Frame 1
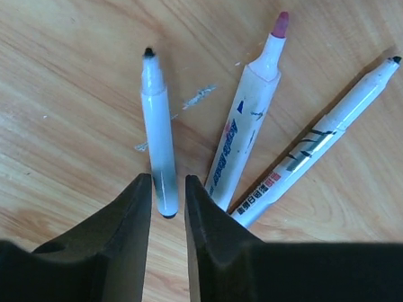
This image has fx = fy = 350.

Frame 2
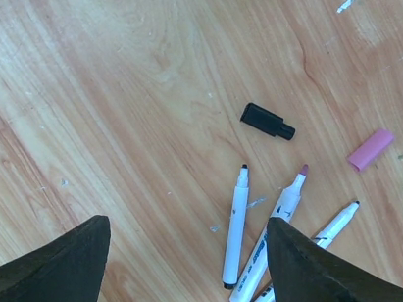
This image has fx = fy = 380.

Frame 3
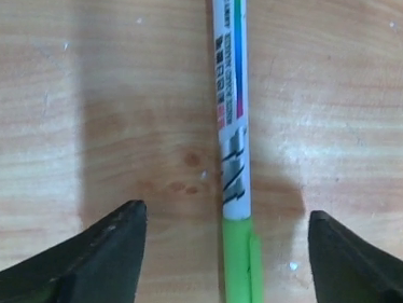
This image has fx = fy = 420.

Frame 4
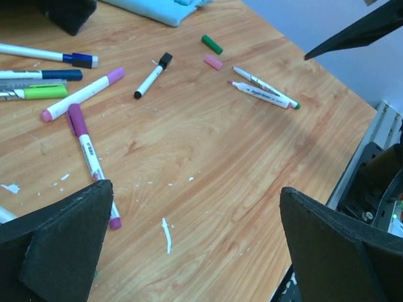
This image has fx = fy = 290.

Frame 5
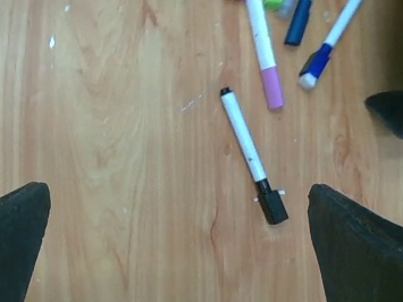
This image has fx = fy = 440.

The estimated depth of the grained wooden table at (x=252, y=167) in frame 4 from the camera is 362 mm.
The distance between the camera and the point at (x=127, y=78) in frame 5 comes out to 303 mm.
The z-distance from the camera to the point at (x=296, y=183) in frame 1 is 167 mm.
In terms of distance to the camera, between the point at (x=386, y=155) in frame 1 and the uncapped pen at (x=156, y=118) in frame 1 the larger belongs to the point at (x=386, y=155) in frame 1.
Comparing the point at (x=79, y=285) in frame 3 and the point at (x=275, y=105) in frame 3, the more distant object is the point at (x=275, y=105) in frame 3.
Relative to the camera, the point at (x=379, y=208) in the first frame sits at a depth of 186 mm.
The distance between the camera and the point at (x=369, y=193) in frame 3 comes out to 158 mm.
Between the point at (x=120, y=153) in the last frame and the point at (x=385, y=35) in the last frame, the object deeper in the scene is the point at (x=385, y=35) in the last frame.
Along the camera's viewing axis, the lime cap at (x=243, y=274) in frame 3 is 153 mm out.
